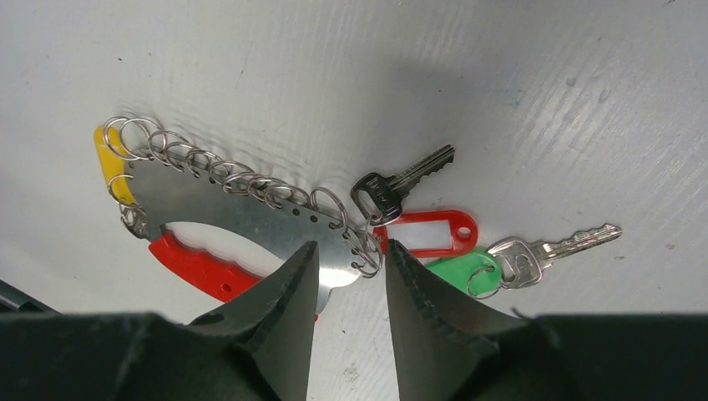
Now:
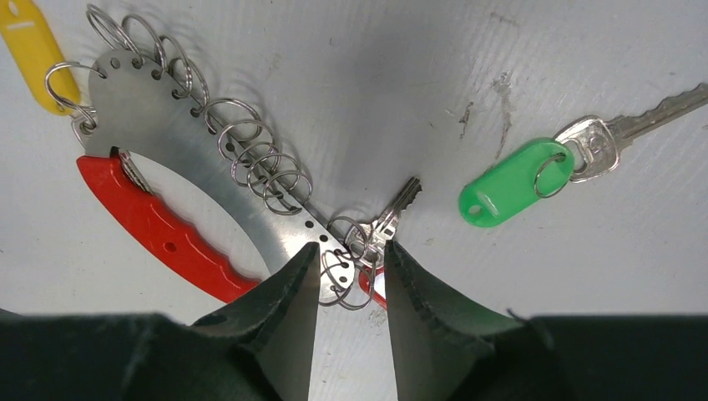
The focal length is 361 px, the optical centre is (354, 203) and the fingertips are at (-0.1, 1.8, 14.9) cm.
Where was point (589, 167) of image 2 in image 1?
[517, 278]
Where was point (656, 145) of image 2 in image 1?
[575, 267]
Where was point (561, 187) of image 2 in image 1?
[493, 292]
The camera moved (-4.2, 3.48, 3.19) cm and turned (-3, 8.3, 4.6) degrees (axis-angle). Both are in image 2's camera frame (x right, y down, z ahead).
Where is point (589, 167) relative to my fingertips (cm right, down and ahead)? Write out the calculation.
Match in image 1: (517, 278)
Lens distortion: small
Corrected for the turn = (517, 278) rotated by (3, -8.3, -4.6) degrees = (461, 245)
Parallax in x = 461 − 589 = -128 px
Pixels from centre = 461 − 354 = 107 px
Depth = (focal length × move right − pixels from centre × move ahead) ÷ parallax = (361 × (-4.2) − 107 × 3.19) ÷ (-128) = (-1516.2 − 341.33) ÷ (-128) = -1857.53 ÷ (-128) = 14.5 cm
Right of the camera = (x − centre x) × depth ÷ focal length = (589 − 354) × 14.5 ÷ 361 = 9.4 cm
Down from the camera = (y − centre y) × depth ÷ focal length = (167 − 203) × 14.5 ÷ 361 = -1.4 cm
From the fingertips = (right, down, depth) − fingertips = (9.4, -1.4, 14.5) − (-0.1, 1.8, 14.9) = (9.5, -3.2, -0.4) cm
Between the fingers? no
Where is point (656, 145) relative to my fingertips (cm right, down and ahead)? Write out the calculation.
Match in image 1: (575, 267)
Lens distortion: small
Corrected for the turn = (575, 267) rotated by (3, -8.3, -4.6) degrees = (511, 229)
Parallax in x = 511 − 656 = -145 px
Pixels from centre = 511 − 354 = 157 px
Depth = (focal length × move right − pixels from centre × move ahead) ÷ parallax = (361 × (-4.2) − 157 × 3.19) ÷ (-145) = (-1516.2 − 500.83) ÷ (-145) = -2017.03 ÷ (-145) = 13.9 cm
Right of the camera ≈ 11.8 cm
Down from the camera ≈ -2.3 cm
From the fingertips = (right, down, depth) − fingertips = (11.8, -2.3, 13.9) − (-0.1, 1.8, 14.9) = (11.9, -4.1, -1.0) cm
Between the fingers? no
